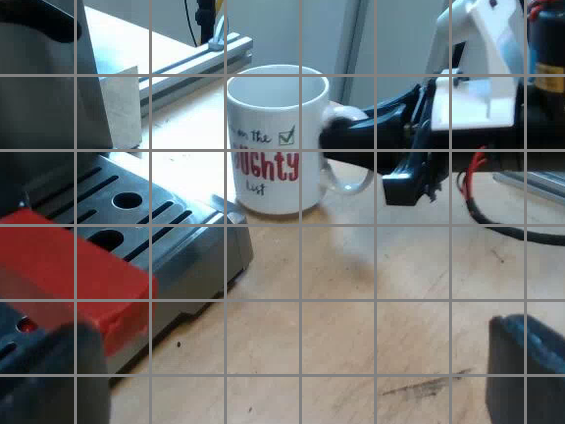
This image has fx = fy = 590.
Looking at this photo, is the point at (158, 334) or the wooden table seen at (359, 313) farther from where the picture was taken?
the wooden table seen at (359, 313)
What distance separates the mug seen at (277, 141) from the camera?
around 43.6 centimetres
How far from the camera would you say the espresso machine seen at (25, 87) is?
around 36.5 centimetres
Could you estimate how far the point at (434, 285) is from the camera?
around 45.0 centimetres
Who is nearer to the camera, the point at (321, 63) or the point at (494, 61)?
the point at (494, 61)
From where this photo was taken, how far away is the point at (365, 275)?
around 45.0 centimetres
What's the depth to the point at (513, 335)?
around 10.5 centimetres
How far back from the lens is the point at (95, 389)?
around 11.2 centimetres
